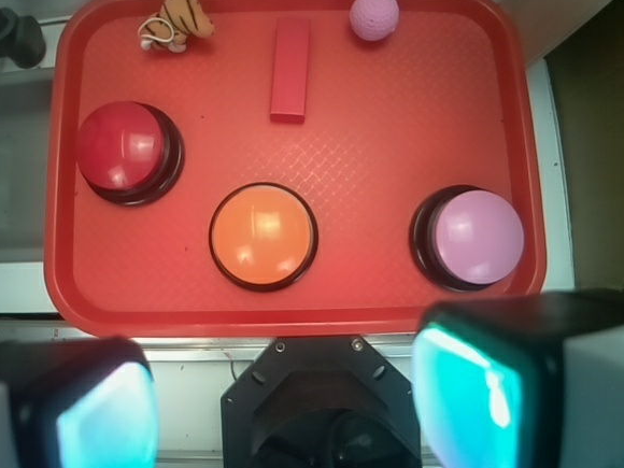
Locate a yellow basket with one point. I can't find the yellow basket in this picture.
Can you tell how far the orange button @ <264, 236> is from the camera? 0.250 m or so.
